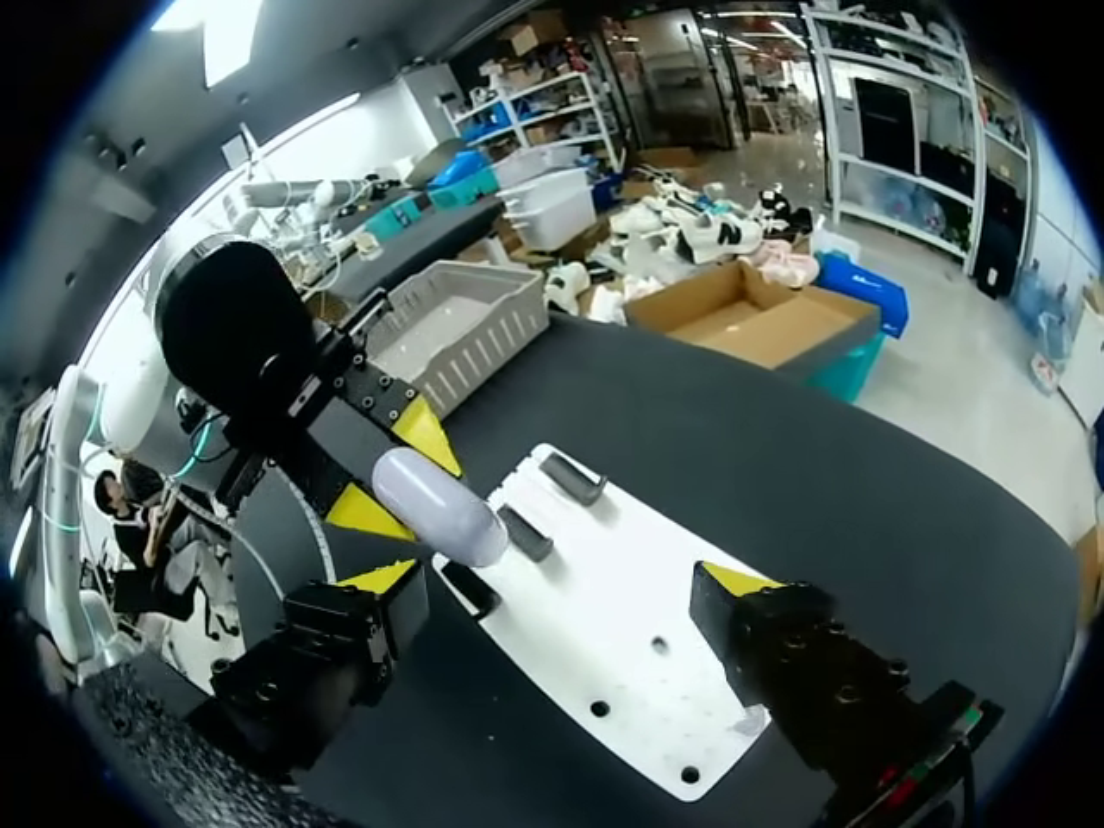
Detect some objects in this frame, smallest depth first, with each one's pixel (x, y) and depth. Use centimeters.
1. white board with holes: [602, 627], 22.9 cm
2. gray plastic crate: [452, 325], 60.5 cm
3. white shoe: [708, 237], 69.1 cm
4. brown cardboard box: [728, 307], 75.7 cm
5. teal plastic bin: [846, 378], 84.5 cm
6. white shoe: [639, 218], 112.0 cm
7. white plastic bin: [549, 188], 141.7 cm
8. white plastic bin: [552, 225], 149.4 cm
9. teal plastic bin: [468, 190], 175.0 cm
10. brown cardboard box: [671, 157], 211.1 cm
11. white plastic bin: [525, 164], 219.8 cm
12. brown cardboard box: [540, 133], 277.9 cm

